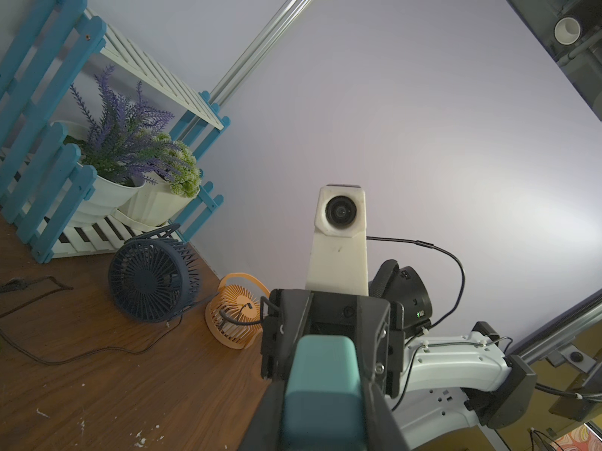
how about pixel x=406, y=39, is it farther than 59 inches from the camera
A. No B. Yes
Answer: A.
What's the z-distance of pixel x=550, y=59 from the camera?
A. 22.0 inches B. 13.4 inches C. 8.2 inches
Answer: A.
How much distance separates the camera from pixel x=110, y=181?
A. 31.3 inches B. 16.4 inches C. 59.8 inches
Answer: B.
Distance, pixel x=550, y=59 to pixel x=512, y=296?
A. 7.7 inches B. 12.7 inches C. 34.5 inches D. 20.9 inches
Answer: D.
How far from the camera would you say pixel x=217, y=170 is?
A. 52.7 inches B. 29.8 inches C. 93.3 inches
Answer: B.
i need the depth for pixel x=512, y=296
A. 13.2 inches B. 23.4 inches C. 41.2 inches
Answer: B.
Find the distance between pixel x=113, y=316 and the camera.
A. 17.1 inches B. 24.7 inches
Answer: A.
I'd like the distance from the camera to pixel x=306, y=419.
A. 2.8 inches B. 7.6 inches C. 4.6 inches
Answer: A.
